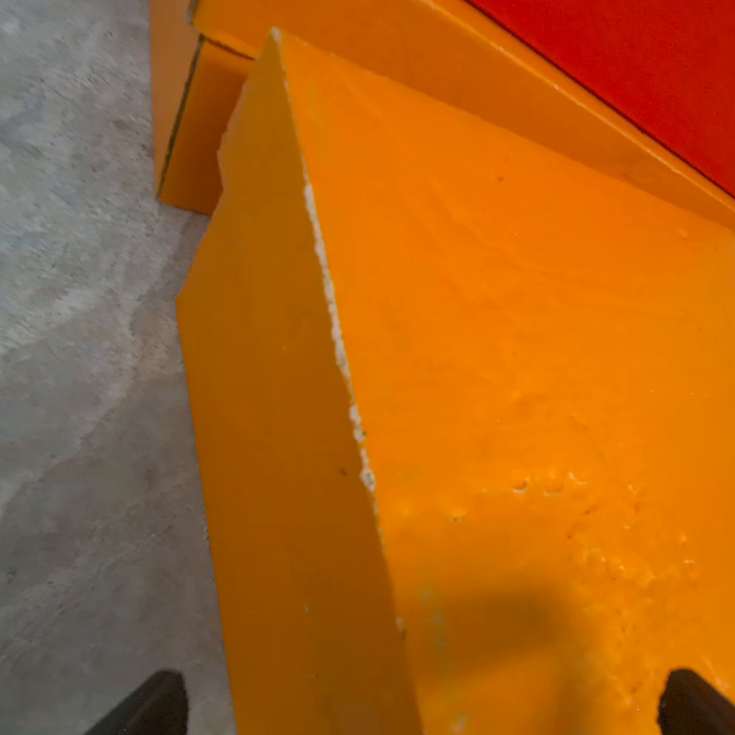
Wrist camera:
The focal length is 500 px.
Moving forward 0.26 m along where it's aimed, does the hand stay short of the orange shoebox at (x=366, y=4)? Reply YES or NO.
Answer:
NO
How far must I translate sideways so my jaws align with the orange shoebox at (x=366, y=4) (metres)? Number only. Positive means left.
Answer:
+0.018
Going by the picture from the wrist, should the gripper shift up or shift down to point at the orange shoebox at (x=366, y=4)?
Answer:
up
